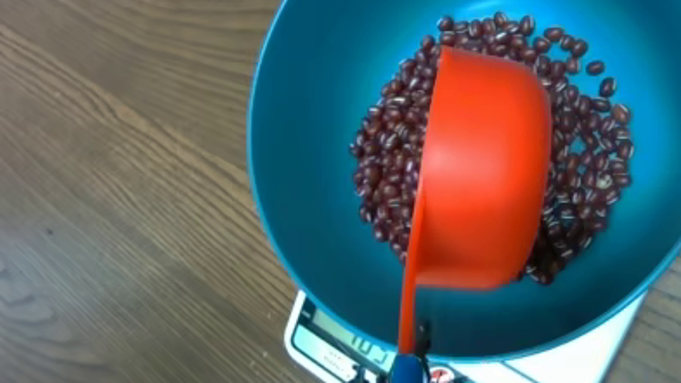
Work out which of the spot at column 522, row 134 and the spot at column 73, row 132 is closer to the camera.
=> spot at column 522, row 134
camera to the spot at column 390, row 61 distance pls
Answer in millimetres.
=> 258
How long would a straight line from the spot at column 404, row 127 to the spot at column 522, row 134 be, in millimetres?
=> 101
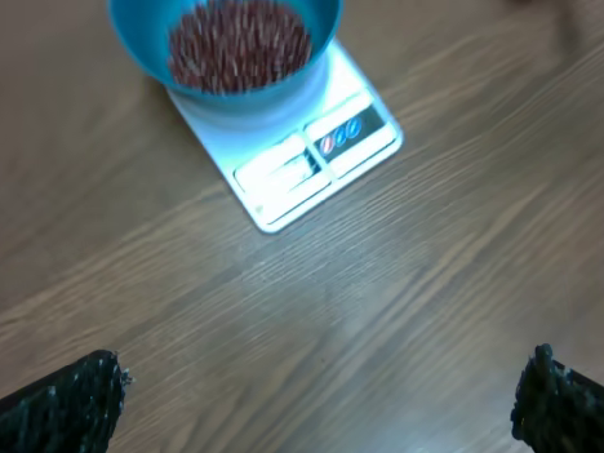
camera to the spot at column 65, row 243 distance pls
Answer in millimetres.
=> 373
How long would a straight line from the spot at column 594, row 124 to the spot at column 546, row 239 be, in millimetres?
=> 131
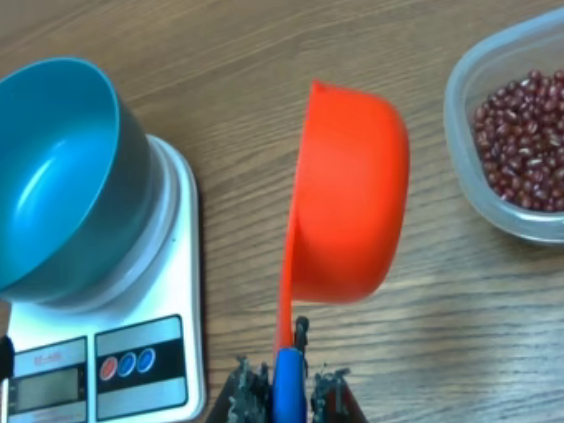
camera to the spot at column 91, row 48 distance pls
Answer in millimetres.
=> 539
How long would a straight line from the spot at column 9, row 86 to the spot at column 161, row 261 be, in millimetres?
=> 166
